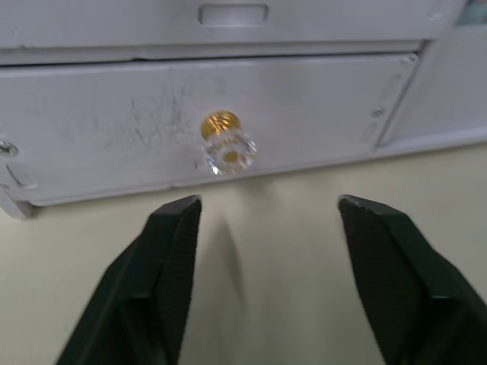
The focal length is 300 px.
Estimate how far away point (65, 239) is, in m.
0.114
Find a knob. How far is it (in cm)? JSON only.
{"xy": [229, 148], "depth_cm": 10.3}
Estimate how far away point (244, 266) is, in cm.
11.1
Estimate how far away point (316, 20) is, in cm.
8.8
